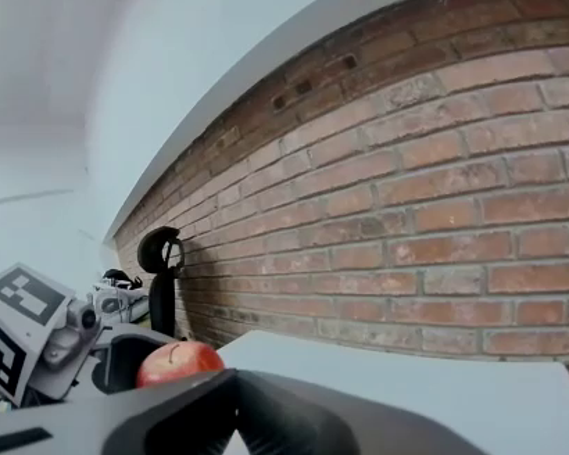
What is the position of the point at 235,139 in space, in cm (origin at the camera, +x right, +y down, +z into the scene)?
(-14.1, -26.9, 61.5)

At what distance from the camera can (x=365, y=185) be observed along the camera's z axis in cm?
42.0

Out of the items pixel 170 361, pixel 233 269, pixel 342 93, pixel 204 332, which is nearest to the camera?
pixel 170 361

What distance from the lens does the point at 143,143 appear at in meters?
0.71

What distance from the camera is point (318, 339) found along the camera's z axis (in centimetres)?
49.5

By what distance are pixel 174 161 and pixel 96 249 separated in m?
1.76

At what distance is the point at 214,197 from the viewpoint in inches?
27.46

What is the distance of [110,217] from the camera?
3.903ft

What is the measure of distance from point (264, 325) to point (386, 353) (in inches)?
14.26

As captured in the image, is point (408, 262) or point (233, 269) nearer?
point (408, 262)

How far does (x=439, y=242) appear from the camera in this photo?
0.34m

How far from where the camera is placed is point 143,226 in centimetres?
113.7

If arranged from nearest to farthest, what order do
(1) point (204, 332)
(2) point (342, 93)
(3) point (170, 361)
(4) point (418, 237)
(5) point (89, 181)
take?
1. (3) point (170, 361)
2. (4) point (418, 237)
3. (2) point (342, 93)
4. (1) point (204, 332)
5. (5) point (89, 181)

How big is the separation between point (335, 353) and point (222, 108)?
27.52 inches

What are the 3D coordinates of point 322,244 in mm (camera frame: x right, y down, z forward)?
(88, 38, 484)

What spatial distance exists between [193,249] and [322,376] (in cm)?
67.7

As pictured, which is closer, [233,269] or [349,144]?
[349,144]

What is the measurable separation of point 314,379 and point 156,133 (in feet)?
2.82

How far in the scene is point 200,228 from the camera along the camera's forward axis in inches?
29.99

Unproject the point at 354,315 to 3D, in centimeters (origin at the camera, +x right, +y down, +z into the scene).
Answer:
(16.3, 19.2, 44.1)

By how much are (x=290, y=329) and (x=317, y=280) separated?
177 mm

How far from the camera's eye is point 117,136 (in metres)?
0.93

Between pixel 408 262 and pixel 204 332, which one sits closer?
pixel 408 262
